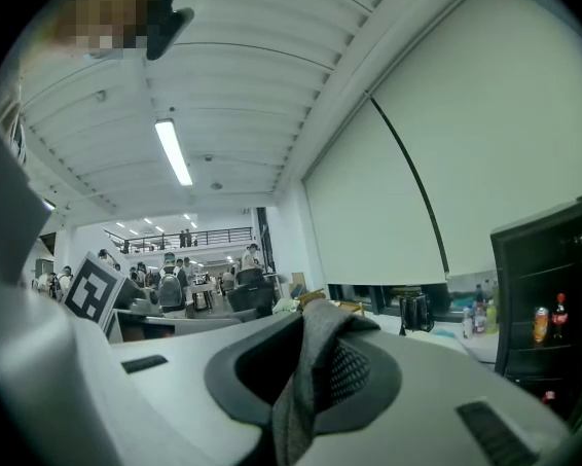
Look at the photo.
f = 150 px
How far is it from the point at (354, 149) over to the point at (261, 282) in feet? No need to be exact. about 6 feet
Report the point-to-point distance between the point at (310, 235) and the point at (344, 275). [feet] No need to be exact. about 3 feet
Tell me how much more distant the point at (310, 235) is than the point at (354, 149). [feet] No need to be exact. about 3 feet
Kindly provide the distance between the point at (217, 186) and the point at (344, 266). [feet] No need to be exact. about 7 feet
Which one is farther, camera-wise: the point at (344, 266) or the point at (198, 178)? the point at (198, 178)
